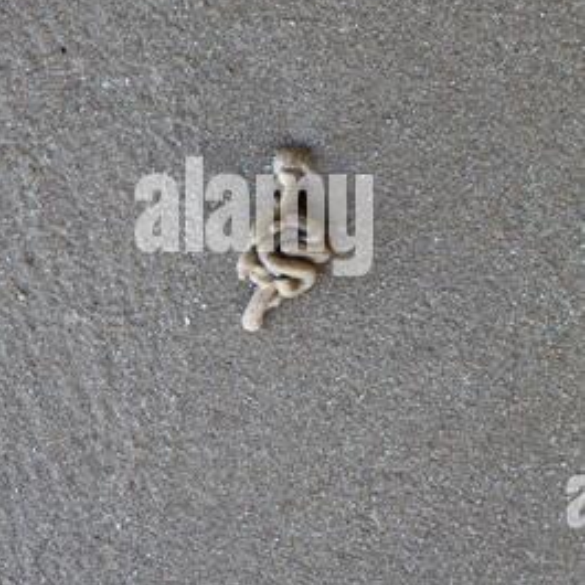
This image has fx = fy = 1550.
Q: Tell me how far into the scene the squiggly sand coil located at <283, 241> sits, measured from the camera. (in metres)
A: 0.41 metres
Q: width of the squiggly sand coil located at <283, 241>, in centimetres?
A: 2 centimetres
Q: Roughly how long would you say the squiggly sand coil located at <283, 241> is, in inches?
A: 2 inches
